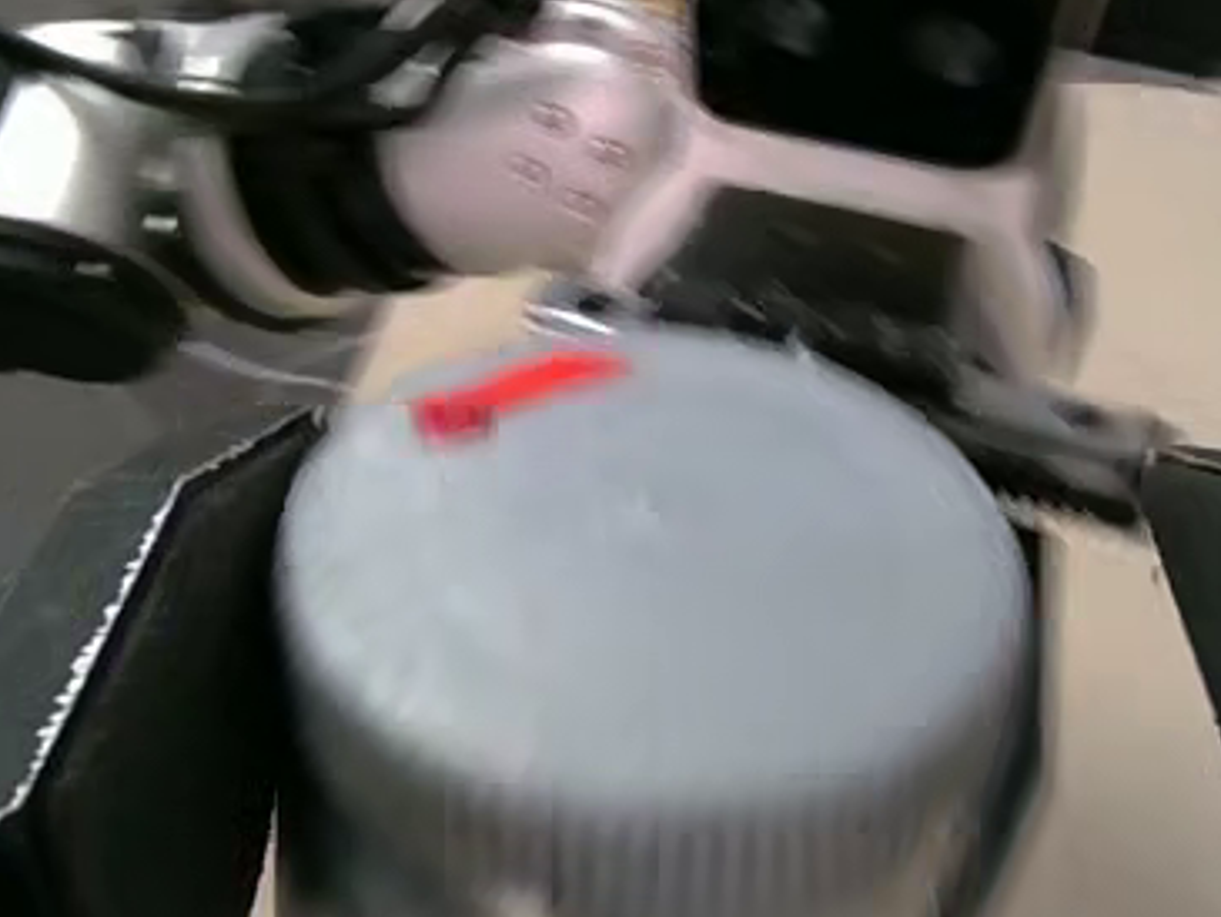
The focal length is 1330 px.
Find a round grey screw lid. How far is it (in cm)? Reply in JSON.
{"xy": [653, 617], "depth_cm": 7.8}
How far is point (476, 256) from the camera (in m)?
0.285
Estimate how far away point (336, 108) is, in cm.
26.2
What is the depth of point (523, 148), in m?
0.261
